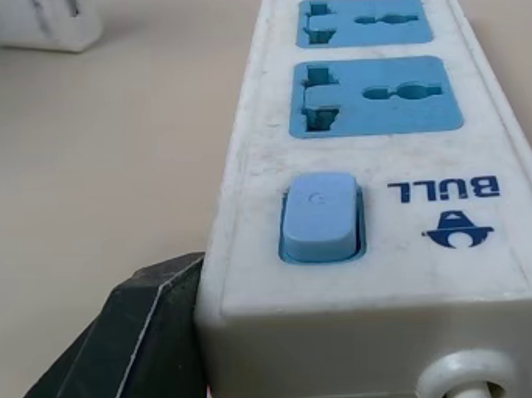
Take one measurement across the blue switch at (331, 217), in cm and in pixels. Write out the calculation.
Physical size ≈ 1.1 cm
Opposite edges: (283, 217), (358, 217)
Size in the image = 358 − 283 = 75 px
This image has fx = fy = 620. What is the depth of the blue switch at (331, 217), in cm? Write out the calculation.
Distance = focal length × physical size ÷ size in the image = 620 × 1.1 ÷ 75 = 9.1 cm
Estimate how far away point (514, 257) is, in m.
0.09
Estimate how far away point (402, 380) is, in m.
0.09
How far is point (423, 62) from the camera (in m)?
0.14
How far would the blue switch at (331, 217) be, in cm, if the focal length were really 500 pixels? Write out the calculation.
Distance = focal length × physical size ÷ size in the image = 500 × 1.1 ÷ 75 = 7.3 cm
